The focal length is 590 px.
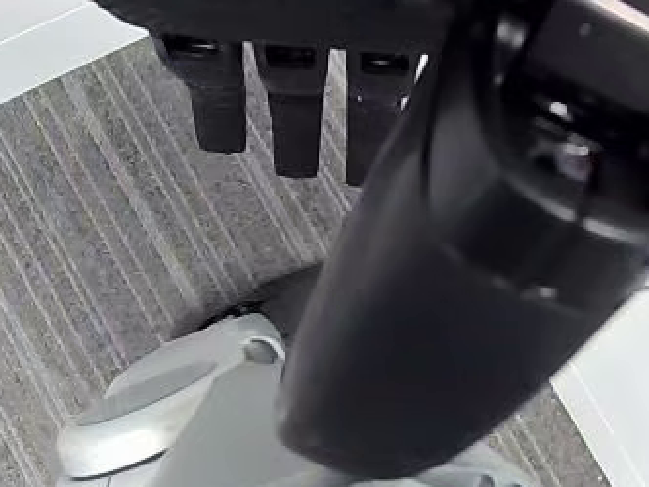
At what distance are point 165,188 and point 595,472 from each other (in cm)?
53.2

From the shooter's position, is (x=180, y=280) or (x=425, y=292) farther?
(x=180, y=280)

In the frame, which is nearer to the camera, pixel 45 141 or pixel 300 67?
pixel 300 67

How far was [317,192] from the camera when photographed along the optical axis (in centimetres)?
62.7

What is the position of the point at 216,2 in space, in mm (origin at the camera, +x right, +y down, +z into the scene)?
(-12, -28, 67)

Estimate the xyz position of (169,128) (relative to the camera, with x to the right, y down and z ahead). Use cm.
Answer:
(-16.1, -12.3, 63.2)

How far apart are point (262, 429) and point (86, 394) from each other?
581mm

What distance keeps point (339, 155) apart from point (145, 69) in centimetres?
22.3

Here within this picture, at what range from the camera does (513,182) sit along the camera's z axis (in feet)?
0.157

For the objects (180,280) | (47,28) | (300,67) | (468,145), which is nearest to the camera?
(468,145)

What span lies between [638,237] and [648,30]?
0.018 meters

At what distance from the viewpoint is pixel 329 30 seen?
70 millimetres

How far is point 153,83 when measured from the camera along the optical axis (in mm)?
634

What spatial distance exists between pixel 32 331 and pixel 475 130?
26.02 inches

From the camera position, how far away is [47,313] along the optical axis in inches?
24.85

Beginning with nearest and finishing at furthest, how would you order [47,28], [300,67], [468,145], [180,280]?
[468,145], [300,67], [47,28], [180,280]

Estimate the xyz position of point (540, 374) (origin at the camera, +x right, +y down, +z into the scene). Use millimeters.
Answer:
(24, 14, 64)

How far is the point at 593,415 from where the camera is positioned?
1.970 ft

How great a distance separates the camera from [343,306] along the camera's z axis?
0.229 ft

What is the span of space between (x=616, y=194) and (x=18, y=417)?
688mm

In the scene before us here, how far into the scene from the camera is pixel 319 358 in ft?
0.251

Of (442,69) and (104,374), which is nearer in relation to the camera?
(442,69)

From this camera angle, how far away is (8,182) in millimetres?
633
